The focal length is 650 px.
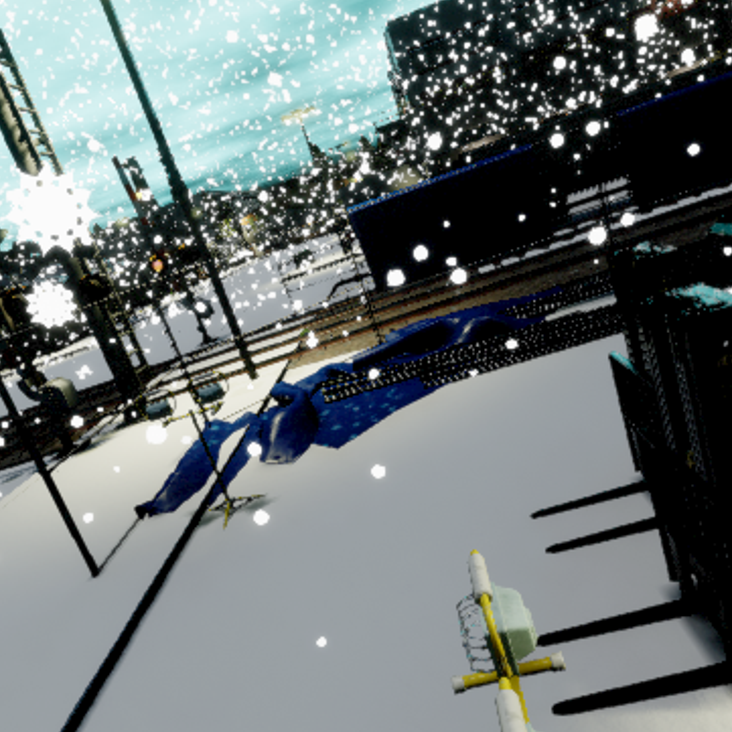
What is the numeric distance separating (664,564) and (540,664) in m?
2.86

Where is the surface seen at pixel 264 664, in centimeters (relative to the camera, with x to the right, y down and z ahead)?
(-84, 249, 523)

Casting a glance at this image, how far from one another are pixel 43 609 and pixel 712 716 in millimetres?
6787

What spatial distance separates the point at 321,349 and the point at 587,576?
12090mm

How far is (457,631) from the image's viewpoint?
488cm

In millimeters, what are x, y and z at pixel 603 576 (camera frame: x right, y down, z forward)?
(1819, 1641, 4976)

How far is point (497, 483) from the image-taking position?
6.98 metres

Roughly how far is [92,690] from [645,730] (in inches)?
177

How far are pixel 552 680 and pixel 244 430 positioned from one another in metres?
8.31

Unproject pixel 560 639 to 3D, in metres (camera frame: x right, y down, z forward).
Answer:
(1.33, 1.90, 4.41)

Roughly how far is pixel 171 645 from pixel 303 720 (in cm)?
202

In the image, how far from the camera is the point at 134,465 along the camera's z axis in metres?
11.9

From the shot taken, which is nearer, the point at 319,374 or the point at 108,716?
the point at 108,716

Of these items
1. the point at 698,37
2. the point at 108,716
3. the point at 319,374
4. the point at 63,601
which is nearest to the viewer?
the point at 108,716

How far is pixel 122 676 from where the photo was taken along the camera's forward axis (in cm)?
571

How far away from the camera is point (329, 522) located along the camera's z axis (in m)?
7.37

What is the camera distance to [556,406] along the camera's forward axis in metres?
8.49

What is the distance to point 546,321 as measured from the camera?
11.8 meters

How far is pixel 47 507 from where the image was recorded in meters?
11.1

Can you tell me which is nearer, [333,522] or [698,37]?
[333,522]

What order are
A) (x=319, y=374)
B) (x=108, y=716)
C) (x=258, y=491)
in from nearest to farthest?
(x=108, y=716)
(x=258, y=491)
(x=319, y=374)

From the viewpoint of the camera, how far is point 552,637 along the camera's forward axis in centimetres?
445

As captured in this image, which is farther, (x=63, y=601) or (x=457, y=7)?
(x=457, y=7)
